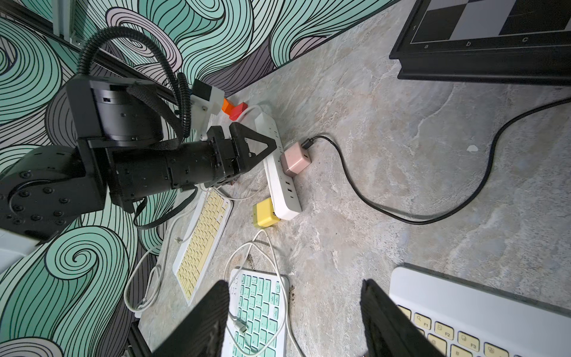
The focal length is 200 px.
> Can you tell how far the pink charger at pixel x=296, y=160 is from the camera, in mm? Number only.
339
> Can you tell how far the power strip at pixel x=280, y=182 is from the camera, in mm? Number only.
328
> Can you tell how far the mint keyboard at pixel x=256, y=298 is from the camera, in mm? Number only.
339
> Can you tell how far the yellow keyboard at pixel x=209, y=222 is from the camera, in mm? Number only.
504
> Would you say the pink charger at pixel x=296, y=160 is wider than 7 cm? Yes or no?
no
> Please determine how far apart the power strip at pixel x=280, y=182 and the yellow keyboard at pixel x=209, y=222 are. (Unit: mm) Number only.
276
